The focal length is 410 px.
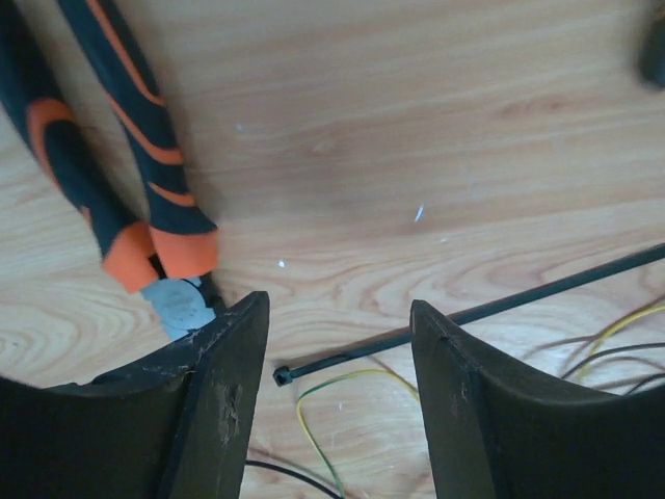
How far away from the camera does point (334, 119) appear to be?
16.0 cm

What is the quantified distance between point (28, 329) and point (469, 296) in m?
0.228

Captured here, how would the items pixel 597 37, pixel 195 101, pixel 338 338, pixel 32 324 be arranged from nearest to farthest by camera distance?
1. pixel 597 37
2. pixel 195 101
3. pixel 338 338
4. pixel 32 324

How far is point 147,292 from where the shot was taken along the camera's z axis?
17.9 centimetres

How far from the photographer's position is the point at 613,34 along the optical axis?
0.456 ft

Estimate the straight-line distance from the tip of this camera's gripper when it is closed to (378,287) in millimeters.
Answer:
37

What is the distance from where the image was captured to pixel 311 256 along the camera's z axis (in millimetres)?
180

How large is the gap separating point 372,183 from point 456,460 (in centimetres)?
10.9

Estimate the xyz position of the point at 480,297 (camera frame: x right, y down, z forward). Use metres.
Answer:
(0.062, 0.019, 0.176)

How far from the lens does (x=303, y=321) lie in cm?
19.1

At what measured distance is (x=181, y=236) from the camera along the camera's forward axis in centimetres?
16.3

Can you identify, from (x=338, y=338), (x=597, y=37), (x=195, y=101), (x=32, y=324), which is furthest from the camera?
(x=32, y=324)

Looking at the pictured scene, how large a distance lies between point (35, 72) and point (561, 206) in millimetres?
213

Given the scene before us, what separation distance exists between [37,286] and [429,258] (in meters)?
0.196

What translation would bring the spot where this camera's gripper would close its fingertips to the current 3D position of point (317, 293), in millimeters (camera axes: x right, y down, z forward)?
(-9, 0, 36)

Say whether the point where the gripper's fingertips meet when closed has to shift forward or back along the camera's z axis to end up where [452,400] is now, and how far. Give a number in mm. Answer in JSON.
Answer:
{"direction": "back", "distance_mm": 61}

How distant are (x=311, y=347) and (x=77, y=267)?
0.122 meters

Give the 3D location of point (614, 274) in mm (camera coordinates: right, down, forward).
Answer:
(113, 9, 165)

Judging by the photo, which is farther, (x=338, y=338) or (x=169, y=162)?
(x=338, y=338)

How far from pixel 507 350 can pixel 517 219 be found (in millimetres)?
61

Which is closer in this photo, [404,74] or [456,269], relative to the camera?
[404,74]

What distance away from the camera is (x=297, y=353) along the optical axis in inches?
7.77

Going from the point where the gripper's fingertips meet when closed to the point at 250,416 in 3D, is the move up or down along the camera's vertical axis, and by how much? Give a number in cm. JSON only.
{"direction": "down", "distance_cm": 3.1}

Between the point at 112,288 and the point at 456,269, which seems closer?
the point at 456,269

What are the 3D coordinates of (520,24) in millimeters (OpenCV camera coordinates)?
(64, -81, 142)

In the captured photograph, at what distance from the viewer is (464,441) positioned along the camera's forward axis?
8.0 cm

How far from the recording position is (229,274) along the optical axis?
18.9cm
